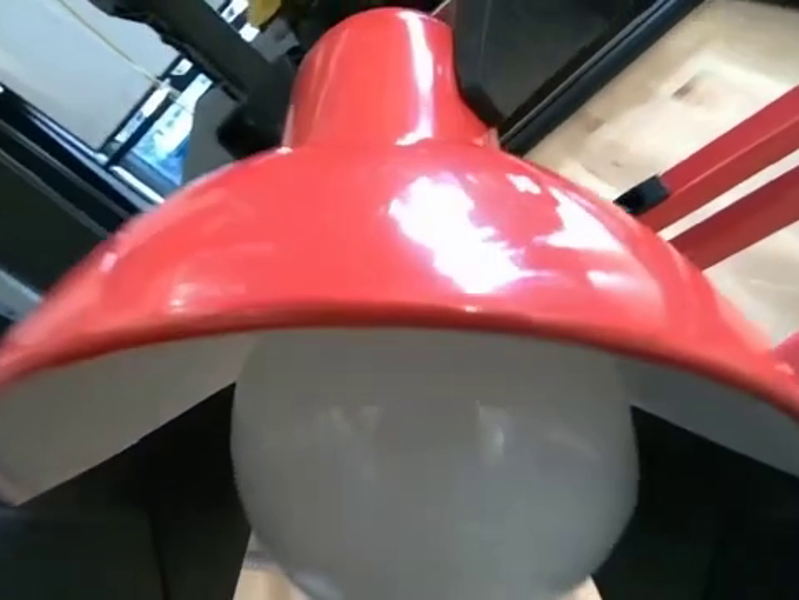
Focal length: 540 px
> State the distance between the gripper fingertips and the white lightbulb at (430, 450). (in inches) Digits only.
1.8
